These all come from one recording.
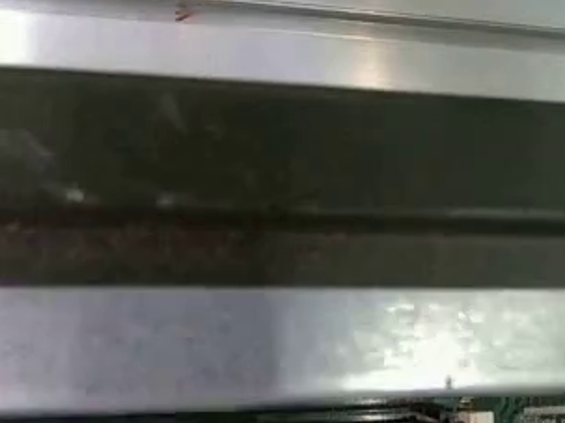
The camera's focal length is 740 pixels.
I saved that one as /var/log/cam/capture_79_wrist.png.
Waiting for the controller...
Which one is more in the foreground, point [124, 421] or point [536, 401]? Point [124, 421].
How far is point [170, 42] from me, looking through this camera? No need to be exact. 225mm.
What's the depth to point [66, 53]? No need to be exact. 217mm.
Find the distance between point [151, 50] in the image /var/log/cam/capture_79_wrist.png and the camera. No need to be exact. 224mm.
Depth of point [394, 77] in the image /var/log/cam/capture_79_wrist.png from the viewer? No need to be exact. 242mm.
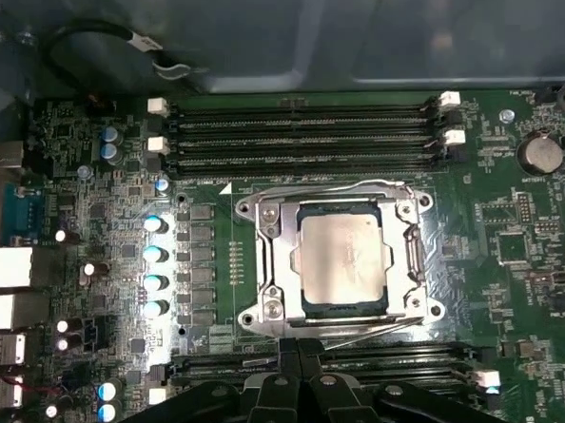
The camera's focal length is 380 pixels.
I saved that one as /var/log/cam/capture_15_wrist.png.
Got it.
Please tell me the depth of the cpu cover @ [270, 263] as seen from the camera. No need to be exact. 185mm.
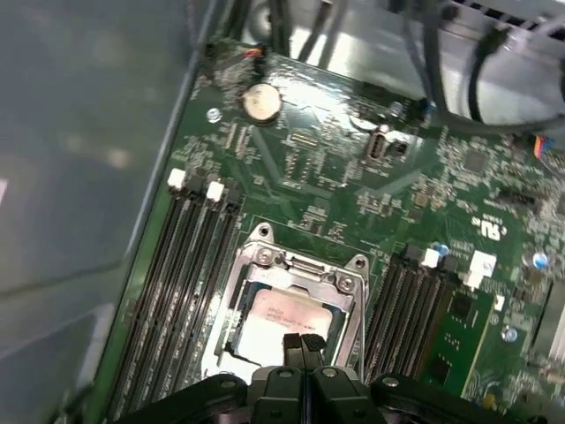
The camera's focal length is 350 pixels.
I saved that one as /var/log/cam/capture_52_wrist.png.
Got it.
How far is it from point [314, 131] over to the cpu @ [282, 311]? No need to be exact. 99mm.
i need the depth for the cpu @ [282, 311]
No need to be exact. 185mm.
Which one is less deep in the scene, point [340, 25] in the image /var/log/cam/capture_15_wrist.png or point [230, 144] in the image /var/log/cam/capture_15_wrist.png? Point [340, 25] in the image /var/log/cam/capture_15_wrist.png.
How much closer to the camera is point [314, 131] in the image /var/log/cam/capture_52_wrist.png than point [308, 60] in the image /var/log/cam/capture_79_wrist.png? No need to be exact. 41mm.
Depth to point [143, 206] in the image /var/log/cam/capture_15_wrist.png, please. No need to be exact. 191mm.
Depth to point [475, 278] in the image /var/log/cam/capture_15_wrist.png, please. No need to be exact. 195mm.
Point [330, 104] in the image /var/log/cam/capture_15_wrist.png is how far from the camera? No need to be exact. 205mm.
